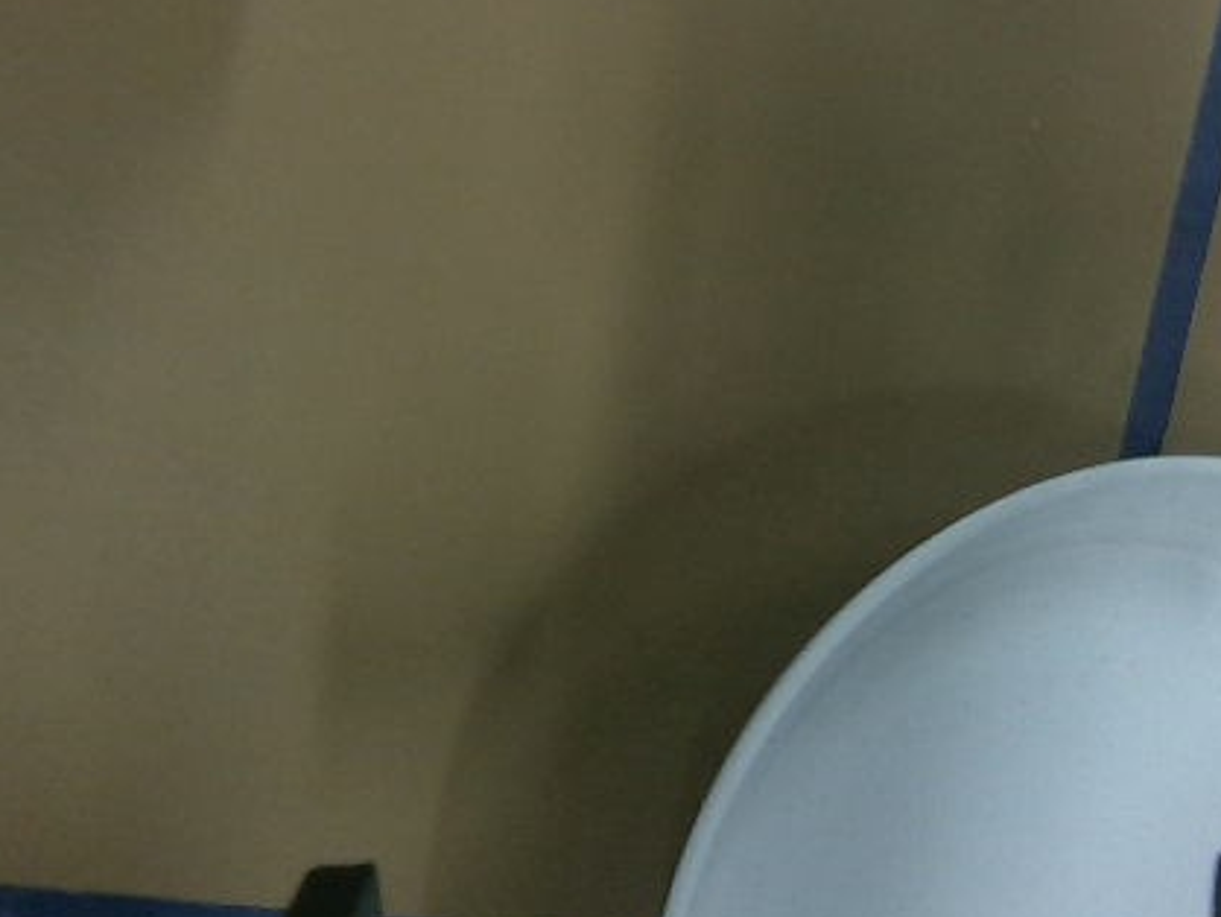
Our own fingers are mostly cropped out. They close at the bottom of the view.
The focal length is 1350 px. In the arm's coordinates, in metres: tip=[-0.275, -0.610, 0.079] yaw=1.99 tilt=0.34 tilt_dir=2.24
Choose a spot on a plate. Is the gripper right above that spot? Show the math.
Plate: pixel (1152, 667)
Going straight down, the gripper lands at: (606, 717)
Gap right in the image ≈ 0.113 m
Gap up in the image ≈ 0.000 m
Image right, in the arm's axes = (cos(yaw), sin(yaw)) = (cos(1.99), sin(1.99)) = (-0.407, 0.913)
Image up, in the arm's axes = (-sin(yaw), cos(yaw)) = (-0.913, -0.407)
Move = gap right * image right + gap up * image up = 0.113 * (-0.407, 0.913) + 0.000 * (-0.913, -0.407) = (-0.046, 0.103) m
Target = tip + move = (-0.275, -0.610) + (-0.046, 0.103) = (-0.321, -0.507) m
Distance to move = sqrt((-0.046)^2 + 0.103^2) = 0.113 m
Lined up (within 0.02 m)? 0.113 >= 0.02, so no
